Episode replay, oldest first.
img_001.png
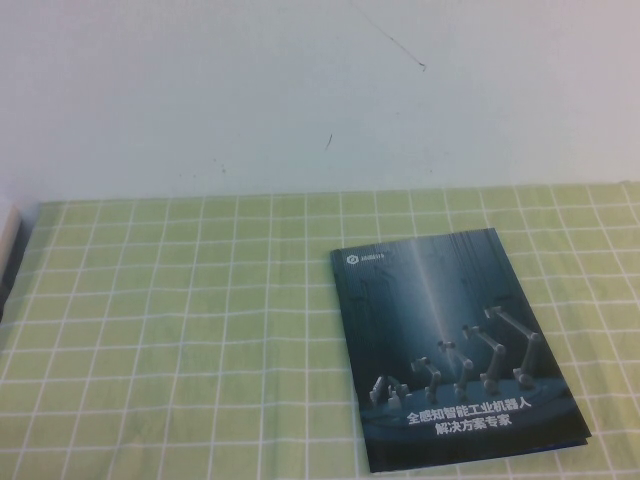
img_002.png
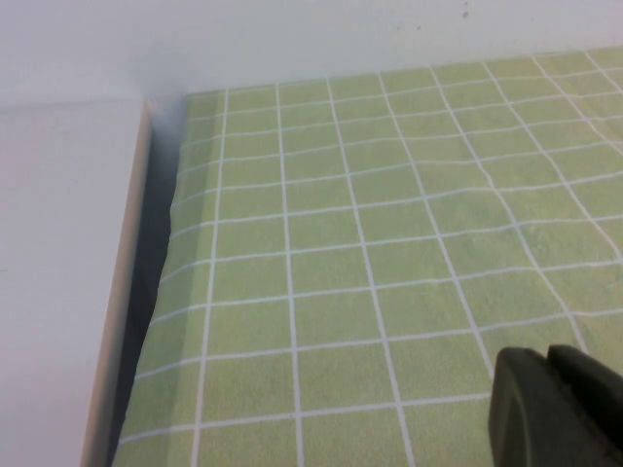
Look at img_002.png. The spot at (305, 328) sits 15 inches from the camera.
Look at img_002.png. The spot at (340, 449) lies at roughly 12 inches from the camera.
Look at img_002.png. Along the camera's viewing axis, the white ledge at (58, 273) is 17 inches out.
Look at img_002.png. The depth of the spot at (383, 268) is 16 inches.
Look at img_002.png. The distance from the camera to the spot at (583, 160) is 18 inches.
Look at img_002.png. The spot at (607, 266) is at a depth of 15 inches.
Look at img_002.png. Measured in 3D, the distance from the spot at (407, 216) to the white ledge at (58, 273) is 10 inches.
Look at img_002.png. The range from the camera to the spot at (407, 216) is 18 inches.
